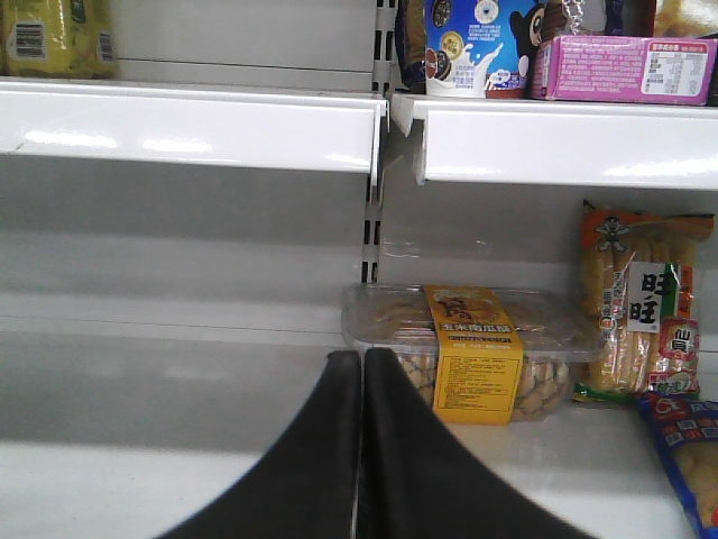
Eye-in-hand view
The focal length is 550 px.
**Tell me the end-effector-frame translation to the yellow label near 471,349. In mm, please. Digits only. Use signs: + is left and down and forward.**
(-98, 179, 313)

